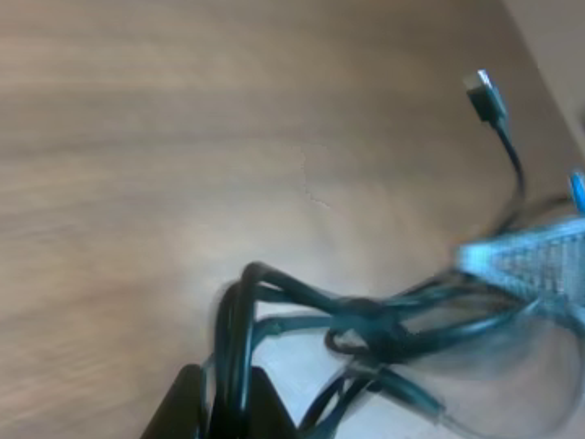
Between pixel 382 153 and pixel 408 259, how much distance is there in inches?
4.34

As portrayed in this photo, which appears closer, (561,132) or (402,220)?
(402,220)

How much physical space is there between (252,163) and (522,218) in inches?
15.27

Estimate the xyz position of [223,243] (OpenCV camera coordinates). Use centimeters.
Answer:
(-5.2, 1.7, 39.0)

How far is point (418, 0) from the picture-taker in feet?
2.317

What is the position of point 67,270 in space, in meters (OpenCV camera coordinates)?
(-0.139, 0.032, 0.311)

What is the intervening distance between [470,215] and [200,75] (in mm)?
337

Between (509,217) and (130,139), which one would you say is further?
(509,217)

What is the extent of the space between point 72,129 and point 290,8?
286 millimetres

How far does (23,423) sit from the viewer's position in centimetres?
27.0

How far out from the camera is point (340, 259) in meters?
0.458

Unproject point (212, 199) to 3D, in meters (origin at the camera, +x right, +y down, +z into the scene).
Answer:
(-0.062, -0.015, 0.397)

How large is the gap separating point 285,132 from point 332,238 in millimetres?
102

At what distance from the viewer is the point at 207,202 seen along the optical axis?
15.47 inches

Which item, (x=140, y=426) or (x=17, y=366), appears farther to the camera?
(x=140, y=426)

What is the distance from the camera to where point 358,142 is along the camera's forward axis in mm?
527

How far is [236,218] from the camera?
1.328 feet

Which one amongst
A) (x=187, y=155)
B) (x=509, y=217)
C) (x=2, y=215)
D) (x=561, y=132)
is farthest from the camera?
(x=561, y=132)

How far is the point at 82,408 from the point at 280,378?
5.62 inches

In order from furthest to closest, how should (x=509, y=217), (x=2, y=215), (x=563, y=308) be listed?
(x=509, y=217), (x=2, y=215), (x=563, y=308)

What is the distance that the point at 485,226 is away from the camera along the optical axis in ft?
2.003

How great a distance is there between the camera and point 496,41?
2.648ft

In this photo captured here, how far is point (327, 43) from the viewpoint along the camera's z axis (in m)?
0.553
